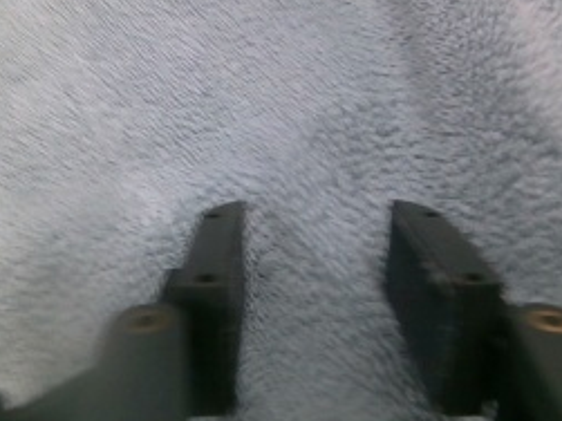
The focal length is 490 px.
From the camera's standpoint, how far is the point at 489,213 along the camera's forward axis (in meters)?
0.120

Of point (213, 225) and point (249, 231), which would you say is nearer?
point (213, 225)

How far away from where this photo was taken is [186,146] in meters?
0.149

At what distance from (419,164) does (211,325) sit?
76 millimetres

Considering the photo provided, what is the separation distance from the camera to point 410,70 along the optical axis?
0.153m

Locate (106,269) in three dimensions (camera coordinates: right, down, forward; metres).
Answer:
(-0.044, 0.015, 0.122)

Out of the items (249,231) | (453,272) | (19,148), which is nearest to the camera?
(453,272)

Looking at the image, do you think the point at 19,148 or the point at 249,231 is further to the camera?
the point at 19,148

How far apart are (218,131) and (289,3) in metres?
0.057

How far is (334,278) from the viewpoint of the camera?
4.31 inches

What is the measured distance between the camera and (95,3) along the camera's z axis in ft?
0.600

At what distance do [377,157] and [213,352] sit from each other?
75 mm

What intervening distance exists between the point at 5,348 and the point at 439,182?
121 mm

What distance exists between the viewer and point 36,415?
0.060 meters

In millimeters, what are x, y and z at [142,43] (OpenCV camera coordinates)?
(-49, -59, 172)

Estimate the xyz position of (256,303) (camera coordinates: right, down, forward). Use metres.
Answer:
(-0.005, 0.021, 0.109)

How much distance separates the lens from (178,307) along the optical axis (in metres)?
0.073

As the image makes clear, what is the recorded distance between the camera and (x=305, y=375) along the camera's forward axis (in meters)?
0.097

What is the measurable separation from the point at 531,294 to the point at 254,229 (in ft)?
0.210

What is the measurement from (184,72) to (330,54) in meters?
0.049

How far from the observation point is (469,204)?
123mm

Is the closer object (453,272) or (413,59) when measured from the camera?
(453,272)

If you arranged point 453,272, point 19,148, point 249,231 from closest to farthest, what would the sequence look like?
point 453,272 → point 249,231 → point 19,148
